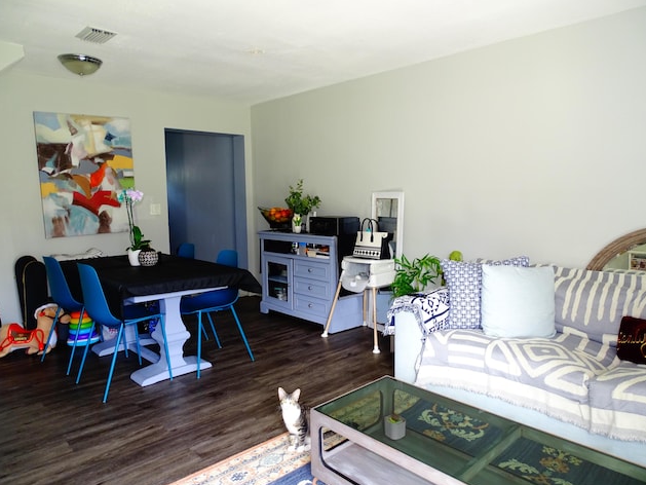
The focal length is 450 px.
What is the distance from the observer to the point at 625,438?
2.04 meters

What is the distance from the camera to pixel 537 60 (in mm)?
3182

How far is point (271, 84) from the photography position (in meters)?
4.65

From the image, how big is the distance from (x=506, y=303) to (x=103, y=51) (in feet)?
11.3

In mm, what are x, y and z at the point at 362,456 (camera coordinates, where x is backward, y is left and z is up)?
(-2138, -185, -1012)

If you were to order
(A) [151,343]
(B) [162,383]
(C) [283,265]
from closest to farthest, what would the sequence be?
1. (B) [162,383]
2. (A) [151,343]
3. (C) [283,265]

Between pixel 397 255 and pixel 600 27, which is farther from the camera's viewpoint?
pixel 397 255

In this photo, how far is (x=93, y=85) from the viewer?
15.0ft

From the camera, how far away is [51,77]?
14.1ft

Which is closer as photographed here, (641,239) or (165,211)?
(641,239)

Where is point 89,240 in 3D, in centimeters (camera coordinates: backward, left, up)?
(-463, 238, 2)

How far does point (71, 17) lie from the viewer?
282 centimetres

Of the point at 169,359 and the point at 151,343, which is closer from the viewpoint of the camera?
the point at 169,359

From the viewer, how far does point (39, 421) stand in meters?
2.74

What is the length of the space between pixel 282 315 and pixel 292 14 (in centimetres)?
313

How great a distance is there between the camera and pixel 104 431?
2620 millimetres

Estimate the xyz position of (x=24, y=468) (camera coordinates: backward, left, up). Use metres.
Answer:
(-2.28, 1.50, -1.13)

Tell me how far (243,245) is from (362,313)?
6.82 ft

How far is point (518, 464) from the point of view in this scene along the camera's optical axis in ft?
5.66

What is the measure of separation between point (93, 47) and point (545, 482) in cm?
386

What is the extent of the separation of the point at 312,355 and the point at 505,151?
87.5 inches

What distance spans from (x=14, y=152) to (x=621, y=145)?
192 inches

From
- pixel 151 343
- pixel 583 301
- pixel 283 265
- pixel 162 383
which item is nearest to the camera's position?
pixel 583 301
